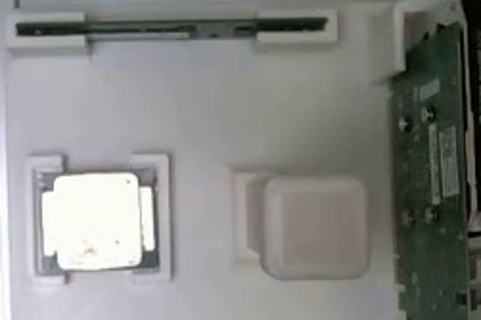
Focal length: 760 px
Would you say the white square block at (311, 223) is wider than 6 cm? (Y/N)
N
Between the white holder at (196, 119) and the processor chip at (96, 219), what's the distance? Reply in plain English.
About 6.5 cm, straight-line.
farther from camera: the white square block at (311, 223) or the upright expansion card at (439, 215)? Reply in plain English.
The upright expansion card, by depth.
